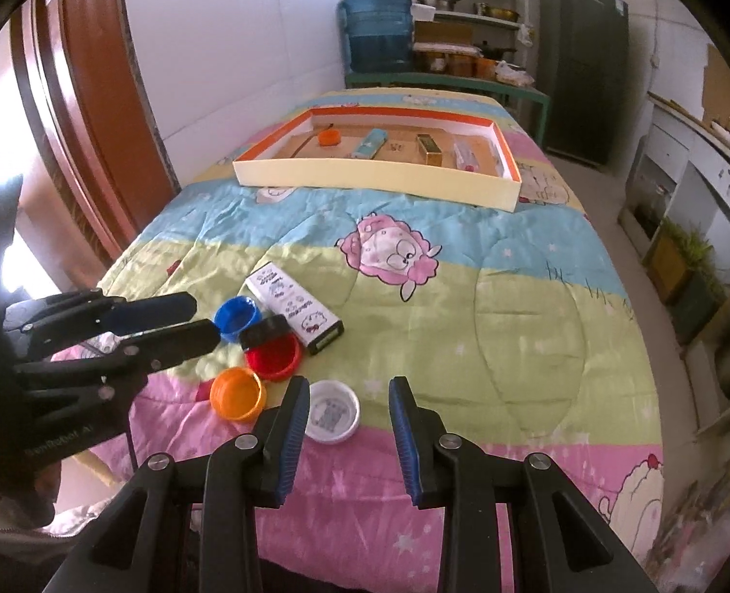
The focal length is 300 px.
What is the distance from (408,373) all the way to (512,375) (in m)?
0.060

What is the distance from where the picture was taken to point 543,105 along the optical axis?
840 millimetres

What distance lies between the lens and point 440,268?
206 mm

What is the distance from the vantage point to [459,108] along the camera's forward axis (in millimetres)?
534

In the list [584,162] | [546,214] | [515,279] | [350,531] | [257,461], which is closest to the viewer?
[257,461]

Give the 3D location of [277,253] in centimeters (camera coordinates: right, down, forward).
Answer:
(-6.9, -3.4, 22.7)

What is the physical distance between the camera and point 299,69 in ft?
1.949

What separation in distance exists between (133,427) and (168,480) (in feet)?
0.424

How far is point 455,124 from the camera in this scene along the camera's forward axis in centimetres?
39.0

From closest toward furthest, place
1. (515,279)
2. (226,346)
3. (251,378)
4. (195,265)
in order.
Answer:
(251,378) < (226,346) < (515,279) < (195,265)

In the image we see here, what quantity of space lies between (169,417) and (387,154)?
34.2 centimetres

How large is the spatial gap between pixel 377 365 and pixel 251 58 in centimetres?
59.7

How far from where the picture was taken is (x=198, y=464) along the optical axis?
6.5 cm

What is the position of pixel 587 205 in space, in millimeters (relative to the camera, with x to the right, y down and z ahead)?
(1214, -502, 1244)

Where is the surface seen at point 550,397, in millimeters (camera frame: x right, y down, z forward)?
(105, 55, 139)

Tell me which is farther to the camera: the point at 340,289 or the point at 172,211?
the point at 172,211

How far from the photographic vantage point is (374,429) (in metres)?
0.136

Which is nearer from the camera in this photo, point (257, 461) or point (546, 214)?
point (257, 461)

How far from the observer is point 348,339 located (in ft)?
0.563

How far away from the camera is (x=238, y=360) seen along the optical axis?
0.165 metres

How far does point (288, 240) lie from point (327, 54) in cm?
91.4

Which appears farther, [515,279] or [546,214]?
[546,214]

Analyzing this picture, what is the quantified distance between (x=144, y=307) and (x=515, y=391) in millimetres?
211
